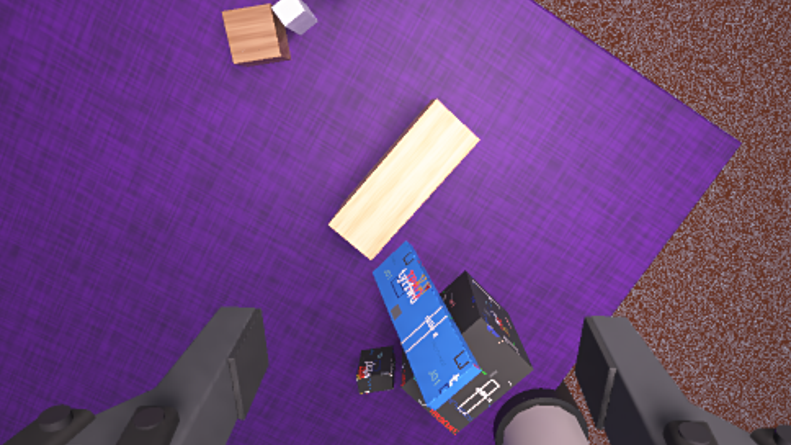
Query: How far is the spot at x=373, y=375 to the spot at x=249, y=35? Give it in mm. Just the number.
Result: 283
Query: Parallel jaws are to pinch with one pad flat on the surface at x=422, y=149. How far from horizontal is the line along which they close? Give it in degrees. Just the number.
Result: 90
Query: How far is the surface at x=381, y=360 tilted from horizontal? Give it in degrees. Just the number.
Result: 90
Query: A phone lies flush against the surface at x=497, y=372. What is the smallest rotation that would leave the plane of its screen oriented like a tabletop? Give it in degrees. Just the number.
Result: 0
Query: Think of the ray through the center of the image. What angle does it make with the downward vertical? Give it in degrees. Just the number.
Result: 13
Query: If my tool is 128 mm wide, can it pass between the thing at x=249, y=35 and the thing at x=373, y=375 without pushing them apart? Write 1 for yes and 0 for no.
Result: 1
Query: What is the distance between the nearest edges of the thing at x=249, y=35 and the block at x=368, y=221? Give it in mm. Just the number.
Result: 105
